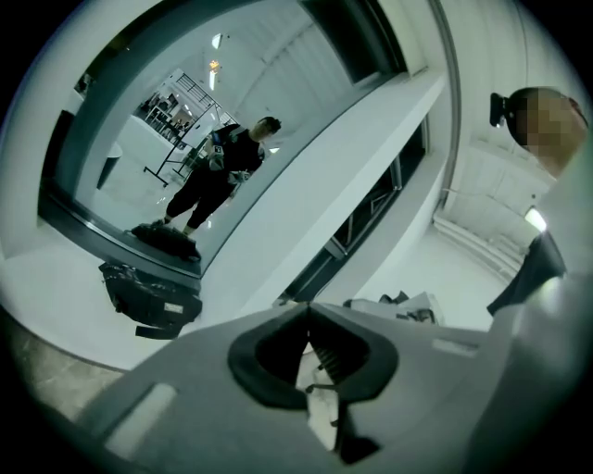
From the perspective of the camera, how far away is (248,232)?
1.578 ft

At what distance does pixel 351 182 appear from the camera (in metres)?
0.332

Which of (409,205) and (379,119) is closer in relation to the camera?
(379,119)

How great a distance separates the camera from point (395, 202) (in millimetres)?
1032

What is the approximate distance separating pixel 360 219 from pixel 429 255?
176.8 cm

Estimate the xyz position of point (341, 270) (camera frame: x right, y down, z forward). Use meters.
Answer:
(0.315, 0.283, 1.050)

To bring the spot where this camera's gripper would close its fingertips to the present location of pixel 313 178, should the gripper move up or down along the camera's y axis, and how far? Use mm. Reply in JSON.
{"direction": "up", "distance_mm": 230}

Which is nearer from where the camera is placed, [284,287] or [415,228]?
[284,287]

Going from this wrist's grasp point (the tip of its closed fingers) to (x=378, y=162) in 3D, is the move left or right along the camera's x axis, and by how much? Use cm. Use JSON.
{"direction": "right", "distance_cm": 21.7}

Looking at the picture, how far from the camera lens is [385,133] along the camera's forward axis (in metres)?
0.335

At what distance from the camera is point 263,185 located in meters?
0.600

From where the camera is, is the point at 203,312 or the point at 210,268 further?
the point at 210,268

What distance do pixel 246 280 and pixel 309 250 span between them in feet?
0.658

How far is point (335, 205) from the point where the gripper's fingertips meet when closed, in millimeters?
274

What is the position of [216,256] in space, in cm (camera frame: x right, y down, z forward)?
(-37.8, 9.9, 56.0)

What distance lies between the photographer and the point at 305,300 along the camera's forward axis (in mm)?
1084

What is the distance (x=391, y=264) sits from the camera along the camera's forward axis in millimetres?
1134

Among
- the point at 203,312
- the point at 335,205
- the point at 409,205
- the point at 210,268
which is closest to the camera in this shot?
the point at 335,205

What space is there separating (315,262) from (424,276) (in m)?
1.908

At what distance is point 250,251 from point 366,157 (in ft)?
1.442

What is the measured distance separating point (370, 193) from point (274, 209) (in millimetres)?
1026

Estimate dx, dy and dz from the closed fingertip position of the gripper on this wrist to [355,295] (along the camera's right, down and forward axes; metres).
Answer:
(0.379, 0.386, 0.807)

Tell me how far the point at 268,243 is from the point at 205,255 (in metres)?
0.499

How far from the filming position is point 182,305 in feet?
1.172

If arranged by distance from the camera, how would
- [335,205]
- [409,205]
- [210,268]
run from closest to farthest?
[335,205], [210,268], [409,205]

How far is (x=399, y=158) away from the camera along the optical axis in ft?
3.824

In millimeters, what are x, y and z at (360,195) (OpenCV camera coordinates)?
(172, -113, 376)
